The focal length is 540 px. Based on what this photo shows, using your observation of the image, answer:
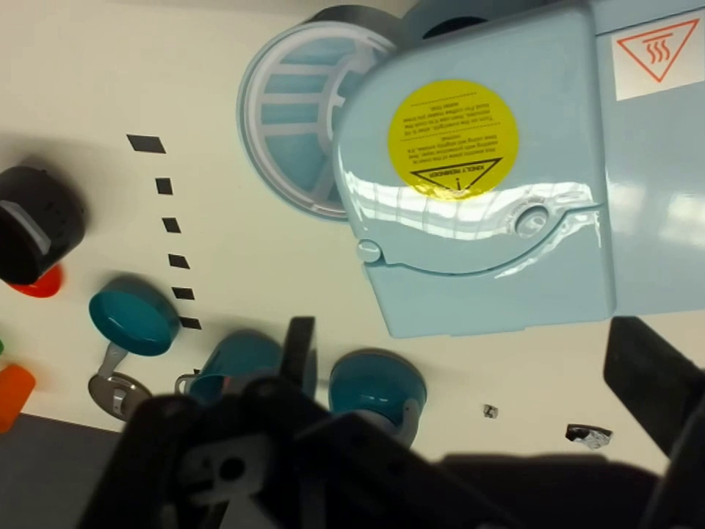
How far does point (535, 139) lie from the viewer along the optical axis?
0.259 meters

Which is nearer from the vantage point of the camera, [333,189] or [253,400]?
[253,400]

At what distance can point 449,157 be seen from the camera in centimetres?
27.3

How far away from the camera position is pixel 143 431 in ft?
0.331

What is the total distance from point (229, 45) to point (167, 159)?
14.8cm

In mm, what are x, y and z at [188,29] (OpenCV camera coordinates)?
(-146, -209, 481)

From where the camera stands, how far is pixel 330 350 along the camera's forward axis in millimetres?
680

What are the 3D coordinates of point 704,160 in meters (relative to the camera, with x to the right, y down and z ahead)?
(0.165, -0.049, 0.252)

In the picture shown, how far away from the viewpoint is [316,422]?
3.89 inches

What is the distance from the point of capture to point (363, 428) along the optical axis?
0.096 metres

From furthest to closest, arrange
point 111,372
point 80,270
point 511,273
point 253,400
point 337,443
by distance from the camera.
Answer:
1. point 111,372
2. point 80,270
3. point 511,273
4. point 253,400
5. point 337,443

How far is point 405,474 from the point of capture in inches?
3.30

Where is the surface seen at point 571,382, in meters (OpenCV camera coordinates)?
(0.258, 0.139, 0.634)

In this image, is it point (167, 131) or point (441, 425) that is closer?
point (167, 131)

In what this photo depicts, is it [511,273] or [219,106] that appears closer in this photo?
[511,273]

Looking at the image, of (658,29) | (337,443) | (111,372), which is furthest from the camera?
(111,372)

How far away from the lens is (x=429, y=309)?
336mm

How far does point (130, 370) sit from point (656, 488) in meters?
0.825

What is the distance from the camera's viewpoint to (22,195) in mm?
567

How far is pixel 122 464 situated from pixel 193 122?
489 mm

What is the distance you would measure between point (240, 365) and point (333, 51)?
1.487 feet

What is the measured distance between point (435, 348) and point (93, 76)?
18.50 inches

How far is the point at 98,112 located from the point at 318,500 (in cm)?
55.5
